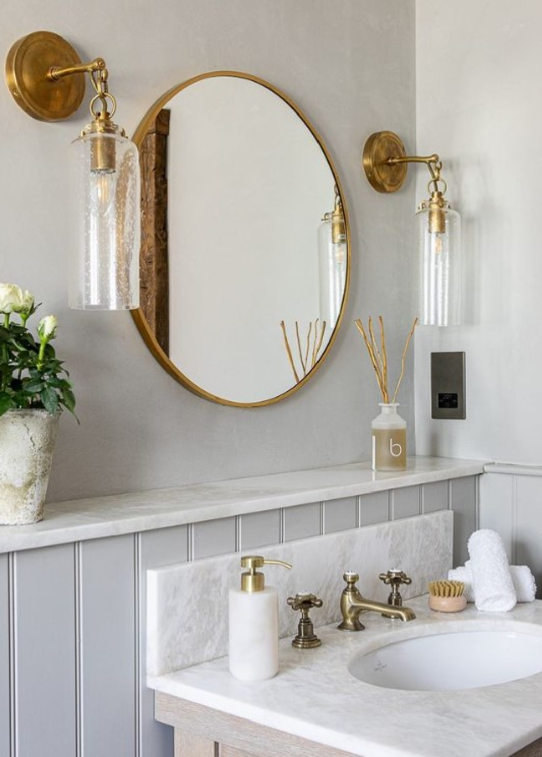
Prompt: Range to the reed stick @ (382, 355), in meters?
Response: I'd say 2.707 m.

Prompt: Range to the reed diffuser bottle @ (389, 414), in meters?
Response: I'd say 2.530 m.

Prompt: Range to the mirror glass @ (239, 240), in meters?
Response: I'd say 2.374 m.

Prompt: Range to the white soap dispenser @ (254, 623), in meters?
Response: I'd say 1.983 m.

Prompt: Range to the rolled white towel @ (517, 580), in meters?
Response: I'd say 2.385 m.

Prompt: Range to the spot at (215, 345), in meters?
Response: I'd say 2.330 m.

